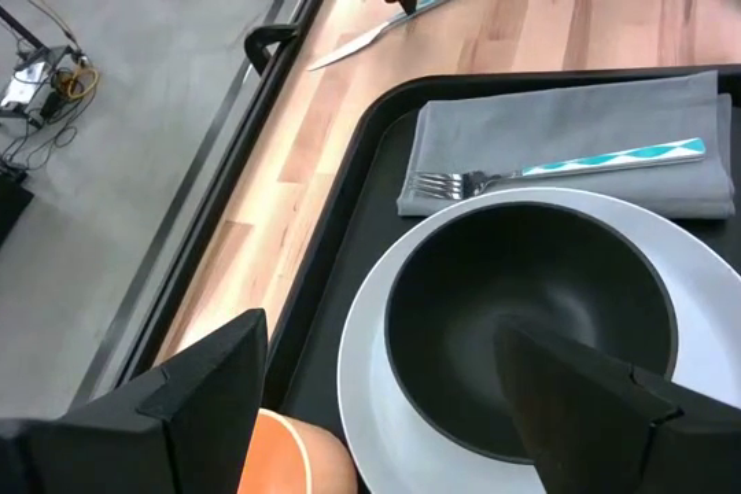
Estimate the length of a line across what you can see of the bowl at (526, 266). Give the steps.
True span ≈ 15.6 cm
Edges: (403, 393), (640, 251)
Span in the image = √((640 − 403)² + (393 − 251)²) = 276 px
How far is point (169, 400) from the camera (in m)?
0.063
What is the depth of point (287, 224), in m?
0.450
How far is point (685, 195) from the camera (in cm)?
30.3
